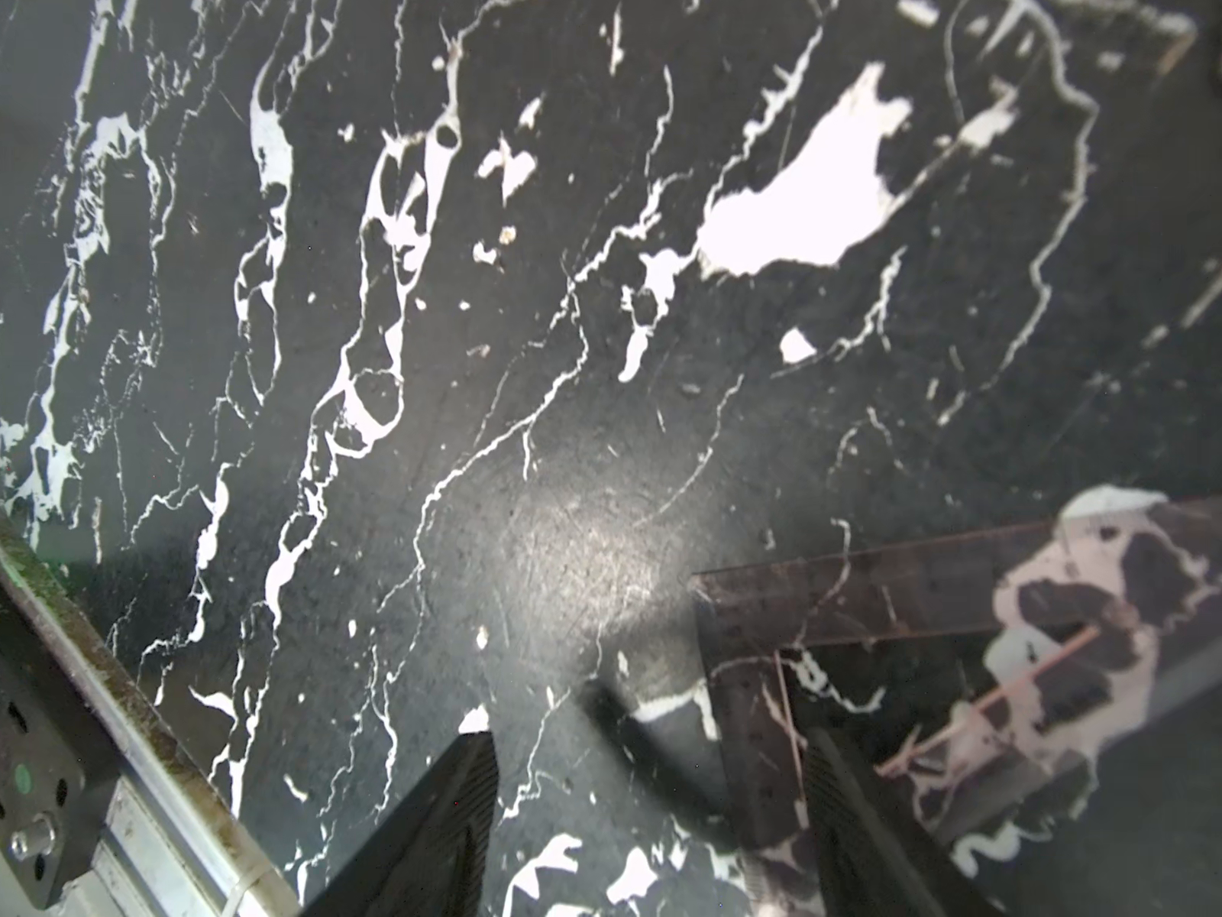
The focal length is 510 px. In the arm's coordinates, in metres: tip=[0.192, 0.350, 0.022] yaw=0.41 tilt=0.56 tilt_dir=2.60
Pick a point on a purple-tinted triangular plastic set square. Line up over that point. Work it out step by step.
Purple-tinted triangular plastic set square: pixel (892, 592)
Spot straight below the gripper: (678, 722)
Gap right in the picture ≈ 0.041 m
Gap up in the picture ≈ 0.029 m
Picture right, in the arm's axes = (cos(yaw), sin(yaw)) = (cos(0.41), sin(0.41)) = (0.917, 0.399)
Picture up, in the arm's axes = (-sin(yaw), cos(yaw)) = (-0.399, 0.917)
Move = gap right · picture right + gap up · picture up = 0.041 · (0.917, 0.399) + 0.029 · (-0.399, 0.917) = (0.026, 0.043) m
New position = tip + move = (0.192, 0.350) + (0.026, 0.043) = (0.218, 0.393) m
Length of the move = √(0.026² + 0.043²) = 0.050 m
Lined up already (within 0.02 m)? 0.050 ≥ 0.02, so no
